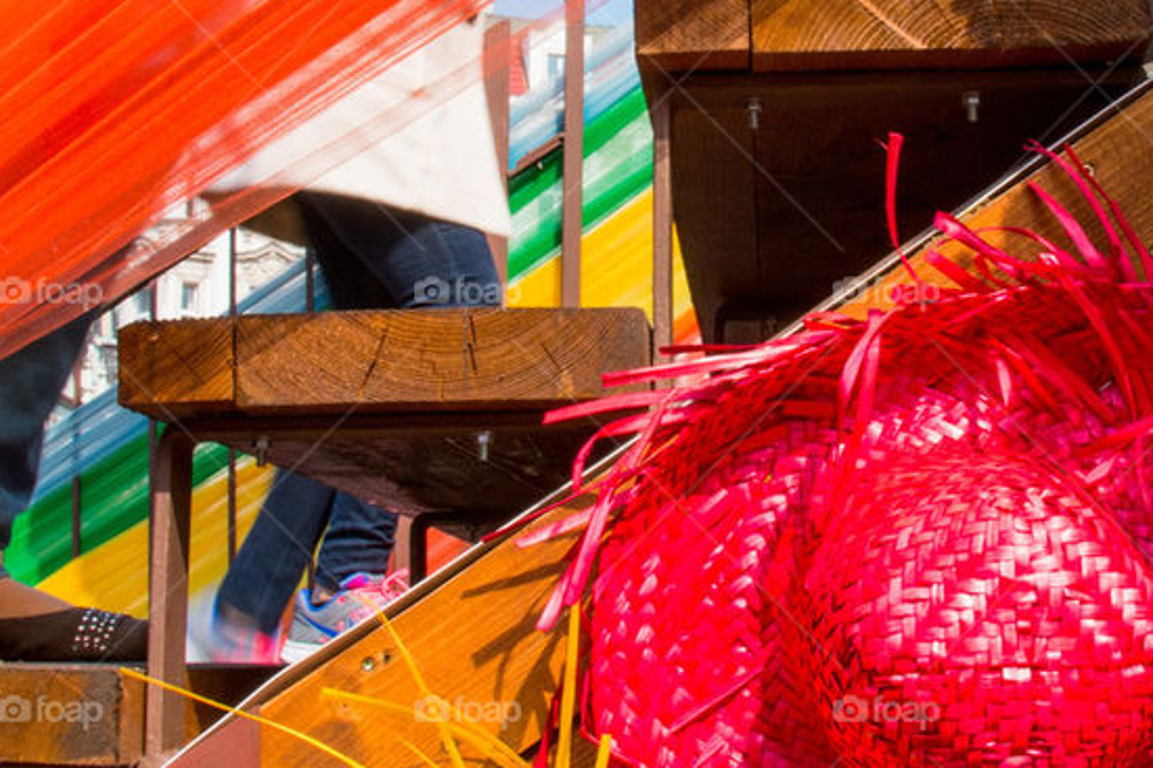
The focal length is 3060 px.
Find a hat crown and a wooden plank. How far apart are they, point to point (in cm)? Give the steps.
Hat crown: pixel (980, 641), depth: about 141.8 cm
Wooden plank: pixel (377, 358), depth: about 170.0 cm
Gap across the image: about 33.2 cm
Depth gap = 170.0 - 141.8 = 28.2 cm
Distance = sqrt(gap across the image^2 + depth gap^2) = sqrt(33.2^2 + 28.2^2) = 43.6 cm
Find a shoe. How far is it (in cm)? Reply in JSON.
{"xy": [15, 628], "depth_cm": 211.4}
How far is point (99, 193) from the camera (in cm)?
154.8
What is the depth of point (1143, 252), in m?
1.600
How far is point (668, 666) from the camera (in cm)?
156.7
